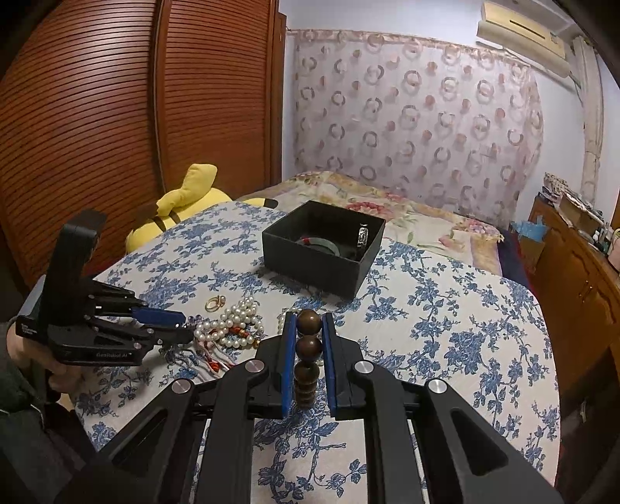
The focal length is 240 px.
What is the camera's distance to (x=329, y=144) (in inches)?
81.24

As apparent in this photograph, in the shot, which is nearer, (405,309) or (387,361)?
(387,361)

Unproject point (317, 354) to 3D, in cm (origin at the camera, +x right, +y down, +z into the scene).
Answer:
(0.4, 4.7, 11.4)

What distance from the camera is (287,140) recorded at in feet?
7.183

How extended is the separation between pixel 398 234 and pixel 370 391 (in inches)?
40.55

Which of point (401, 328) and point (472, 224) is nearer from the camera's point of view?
point (401, 328)

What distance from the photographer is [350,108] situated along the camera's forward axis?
1.789 m

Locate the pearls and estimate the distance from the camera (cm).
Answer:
(232, 321), 23.0 cm

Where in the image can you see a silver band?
(363, 236)

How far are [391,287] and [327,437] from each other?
0.205m

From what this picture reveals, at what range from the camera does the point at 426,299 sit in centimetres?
28.0

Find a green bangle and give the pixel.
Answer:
(318, 242)

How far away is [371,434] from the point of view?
0.052m

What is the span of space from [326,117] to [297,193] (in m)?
1.210

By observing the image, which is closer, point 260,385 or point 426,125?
point 260,385

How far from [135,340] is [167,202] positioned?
0.575 meters

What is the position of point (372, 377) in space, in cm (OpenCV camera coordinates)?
(2.2, 4.0, 7.3)

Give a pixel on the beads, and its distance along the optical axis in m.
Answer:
(308, 349), 0.113 m

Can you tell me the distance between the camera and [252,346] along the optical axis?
0.735 feet

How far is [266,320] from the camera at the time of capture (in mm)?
252

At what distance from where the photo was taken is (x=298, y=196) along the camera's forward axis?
3.959 ft
